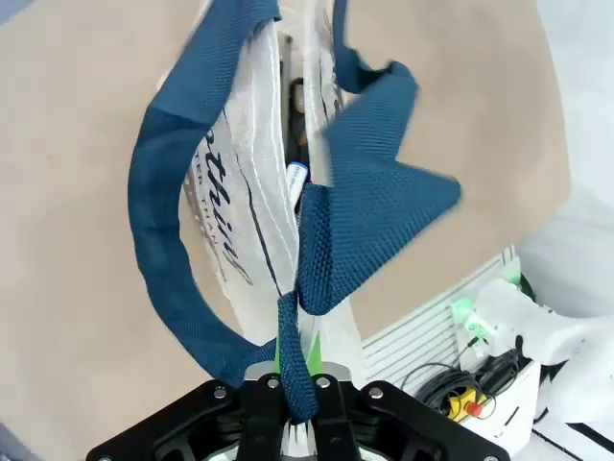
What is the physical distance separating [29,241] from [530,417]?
1.42 metres

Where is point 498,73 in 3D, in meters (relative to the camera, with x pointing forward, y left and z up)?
(0.468, -0.307, 0.292)

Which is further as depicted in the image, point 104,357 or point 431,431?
point 104,357

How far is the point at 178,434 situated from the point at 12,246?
0.41 metres

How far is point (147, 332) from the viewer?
40.0cm

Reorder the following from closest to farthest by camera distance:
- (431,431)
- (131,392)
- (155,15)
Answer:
(431,431), (155,15), (131,392)

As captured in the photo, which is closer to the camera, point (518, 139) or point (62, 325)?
point (62, 325)

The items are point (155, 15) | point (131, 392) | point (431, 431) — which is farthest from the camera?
point (131, 392)

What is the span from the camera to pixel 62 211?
326 mm

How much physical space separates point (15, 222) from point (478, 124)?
2.172ft

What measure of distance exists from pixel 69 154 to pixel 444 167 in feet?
1.64

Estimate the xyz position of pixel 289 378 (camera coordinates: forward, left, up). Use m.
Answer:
(0.106, 0.008, -0.041)

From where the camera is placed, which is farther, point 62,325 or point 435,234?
point 435,234

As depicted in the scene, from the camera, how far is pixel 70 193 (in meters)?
0.32

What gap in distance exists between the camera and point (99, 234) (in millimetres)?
349

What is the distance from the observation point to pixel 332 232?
120 millimetres

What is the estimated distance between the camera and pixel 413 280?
0.52 metres

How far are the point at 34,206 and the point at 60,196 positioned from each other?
0.04 m

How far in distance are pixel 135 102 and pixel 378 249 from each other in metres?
0.34

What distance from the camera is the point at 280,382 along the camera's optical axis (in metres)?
0.11

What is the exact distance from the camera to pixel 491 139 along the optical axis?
498 mm

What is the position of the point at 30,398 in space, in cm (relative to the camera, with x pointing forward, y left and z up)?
(35.6, 42.4, -22.2)

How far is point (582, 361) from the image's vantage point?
497 millimetres
